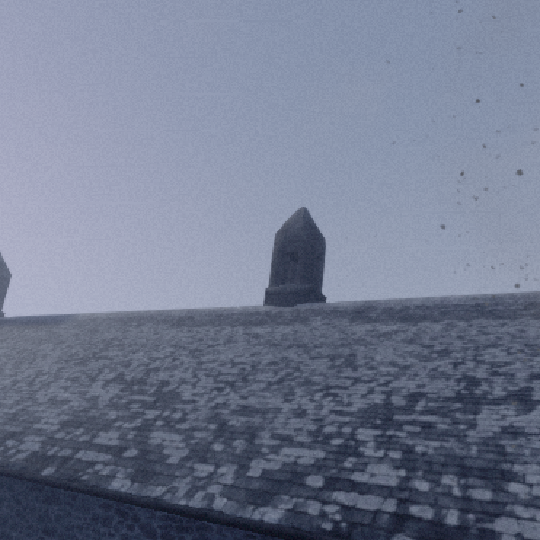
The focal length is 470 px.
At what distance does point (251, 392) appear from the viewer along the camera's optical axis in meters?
11.6

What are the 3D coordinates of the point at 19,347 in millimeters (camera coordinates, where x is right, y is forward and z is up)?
(-10498, 19093, -3332)

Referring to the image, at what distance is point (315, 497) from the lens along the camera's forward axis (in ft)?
24.9

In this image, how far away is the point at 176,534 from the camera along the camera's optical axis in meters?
8.08

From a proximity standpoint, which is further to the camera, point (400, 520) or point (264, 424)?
point (264, 424)

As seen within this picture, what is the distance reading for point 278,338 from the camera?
14565 millimetres

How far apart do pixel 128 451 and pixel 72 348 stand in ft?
28.8

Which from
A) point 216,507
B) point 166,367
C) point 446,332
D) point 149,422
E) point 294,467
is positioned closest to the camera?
point 216,507

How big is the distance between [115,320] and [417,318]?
12.6 metres

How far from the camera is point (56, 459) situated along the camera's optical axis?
10.5m

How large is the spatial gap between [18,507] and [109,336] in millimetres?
8350

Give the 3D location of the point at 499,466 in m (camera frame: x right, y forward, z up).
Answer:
(3.74, 7.33, -3.23)

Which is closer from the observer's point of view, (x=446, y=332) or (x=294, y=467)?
(x=294, y=467)

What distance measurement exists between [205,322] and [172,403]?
5756 mm

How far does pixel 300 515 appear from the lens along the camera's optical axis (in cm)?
725

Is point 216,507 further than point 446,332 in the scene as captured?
No

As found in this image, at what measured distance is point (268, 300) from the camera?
17017mm

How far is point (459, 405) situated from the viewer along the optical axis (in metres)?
9.13

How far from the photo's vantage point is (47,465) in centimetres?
1033

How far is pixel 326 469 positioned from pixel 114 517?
4.45 m

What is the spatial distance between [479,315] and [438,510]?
733 centimetres

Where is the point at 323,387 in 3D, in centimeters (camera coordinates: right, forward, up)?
(129, 1102, -291)

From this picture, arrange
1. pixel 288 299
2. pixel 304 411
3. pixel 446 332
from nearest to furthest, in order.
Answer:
pixel 304 411 → pixel 446 332 → pixel 288 299
